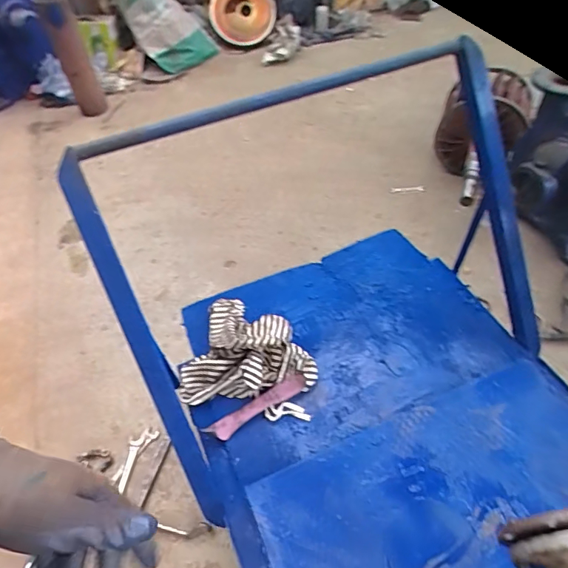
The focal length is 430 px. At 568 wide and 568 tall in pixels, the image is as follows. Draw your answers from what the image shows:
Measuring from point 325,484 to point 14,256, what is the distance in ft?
4.807

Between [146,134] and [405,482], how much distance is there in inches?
31.91

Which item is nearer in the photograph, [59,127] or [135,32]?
[59,127]

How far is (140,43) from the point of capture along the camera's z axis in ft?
7.748

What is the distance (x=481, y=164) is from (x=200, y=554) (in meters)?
1.452

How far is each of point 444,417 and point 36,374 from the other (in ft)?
3.827

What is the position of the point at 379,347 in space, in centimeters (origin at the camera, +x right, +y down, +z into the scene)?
(23.7, 16.0, 108.3)

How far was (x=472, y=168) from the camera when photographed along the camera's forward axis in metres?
1.558

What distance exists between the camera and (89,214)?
2.398ft

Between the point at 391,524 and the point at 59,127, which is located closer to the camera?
the point at 391,524

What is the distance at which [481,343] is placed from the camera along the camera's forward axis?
107.4cm

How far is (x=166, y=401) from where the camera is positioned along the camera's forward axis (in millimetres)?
833

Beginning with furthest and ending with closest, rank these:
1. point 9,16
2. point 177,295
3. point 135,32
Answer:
1. point 135,32
2. point 9,16
3. point 177,295

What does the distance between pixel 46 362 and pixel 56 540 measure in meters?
1.209

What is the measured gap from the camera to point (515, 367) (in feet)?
3.263

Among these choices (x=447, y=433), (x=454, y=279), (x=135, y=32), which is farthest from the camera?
(x=135, y=32)

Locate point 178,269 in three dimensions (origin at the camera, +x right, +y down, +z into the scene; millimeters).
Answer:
(-380, -52, 1564)

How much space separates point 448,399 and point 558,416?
22.8cm

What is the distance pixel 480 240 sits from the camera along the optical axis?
1.531 m

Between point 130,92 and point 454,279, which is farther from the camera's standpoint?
point 130,92

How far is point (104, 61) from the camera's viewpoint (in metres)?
2.305

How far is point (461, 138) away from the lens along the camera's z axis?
1.840 m

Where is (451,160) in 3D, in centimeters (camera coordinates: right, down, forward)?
(79.5, -58.8, 205.6)
